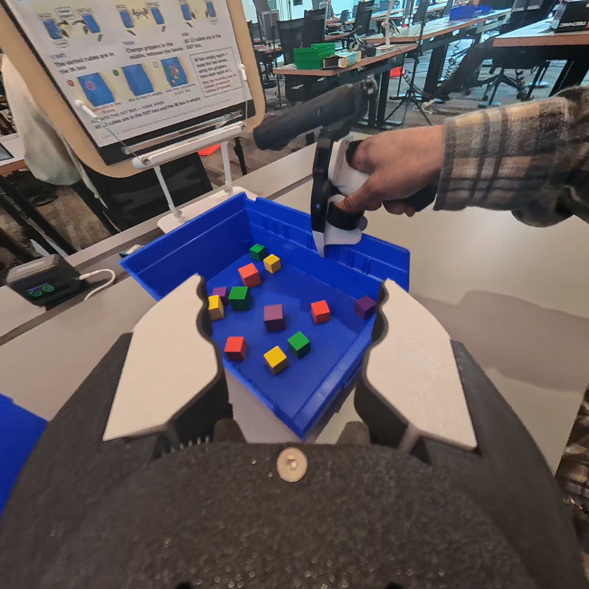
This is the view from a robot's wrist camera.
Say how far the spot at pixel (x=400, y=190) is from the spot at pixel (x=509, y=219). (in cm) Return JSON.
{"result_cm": 35.7}
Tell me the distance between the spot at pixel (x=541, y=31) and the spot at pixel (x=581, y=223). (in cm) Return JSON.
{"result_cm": 158.8}
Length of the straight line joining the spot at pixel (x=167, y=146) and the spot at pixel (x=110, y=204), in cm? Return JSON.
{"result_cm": 89.9}
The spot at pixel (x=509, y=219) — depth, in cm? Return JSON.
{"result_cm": 44.6}
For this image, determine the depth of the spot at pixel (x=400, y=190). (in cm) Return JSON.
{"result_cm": 23.6}
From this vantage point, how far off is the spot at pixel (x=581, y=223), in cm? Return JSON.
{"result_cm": 41.8}
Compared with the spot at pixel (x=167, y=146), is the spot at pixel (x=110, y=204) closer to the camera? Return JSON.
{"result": false}
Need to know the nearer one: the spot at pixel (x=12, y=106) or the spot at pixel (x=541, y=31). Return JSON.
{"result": "spot at pixel (x=12, y=106)"}
